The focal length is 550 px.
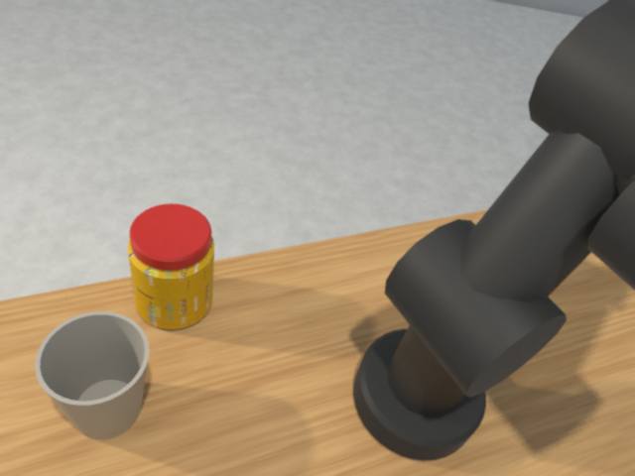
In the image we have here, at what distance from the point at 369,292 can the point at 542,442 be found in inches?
8.28

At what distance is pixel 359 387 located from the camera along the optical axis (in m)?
0.469

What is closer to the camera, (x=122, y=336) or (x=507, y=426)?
(x=122, y=336)

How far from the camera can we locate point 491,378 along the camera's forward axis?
375 millimetres

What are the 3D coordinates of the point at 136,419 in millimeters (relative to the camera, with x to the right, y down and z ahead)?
(-146, 147, 446)

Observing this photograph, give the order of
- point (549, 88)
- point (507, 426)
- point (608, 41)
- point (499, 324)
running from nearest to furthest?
point (608, 41) < point (549, 88) < point (499, 324) < point (507, 426)

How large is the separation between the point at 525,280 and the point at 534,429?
0.227 meters

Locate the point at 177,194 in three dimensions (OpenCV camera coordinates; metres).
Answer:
(-0.497, -0.153, 1.957)

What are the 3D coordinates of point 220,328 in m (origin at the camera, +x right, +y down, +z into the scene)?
(-0.091, 0.085, 0.517)

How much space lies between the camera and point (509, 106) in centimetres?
274.1

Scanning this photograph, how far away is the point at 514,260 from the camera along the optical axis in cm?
33.8

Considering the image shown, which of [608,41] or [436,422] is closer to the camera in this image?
[608,41]

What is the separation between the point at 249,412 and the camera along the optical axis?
1.532 ft

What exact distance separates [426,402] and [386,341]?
0.241ft

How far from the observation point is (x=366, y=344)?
531 mm

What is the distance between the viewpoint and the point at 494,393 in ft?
1.698

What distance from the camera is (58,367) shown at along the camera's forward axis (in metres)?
0.409

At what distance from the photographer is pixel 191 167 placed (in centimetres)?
206.8

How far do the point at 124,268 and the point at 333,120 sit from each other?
115.1cm

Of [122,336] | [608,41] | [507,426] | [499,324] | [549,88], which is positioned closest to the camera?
[608,41]

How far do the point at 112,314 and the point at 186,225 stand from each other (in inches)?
3.72

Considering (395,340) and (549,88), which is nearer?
(549,88)

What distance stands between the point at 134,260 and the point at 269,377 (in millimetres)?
156
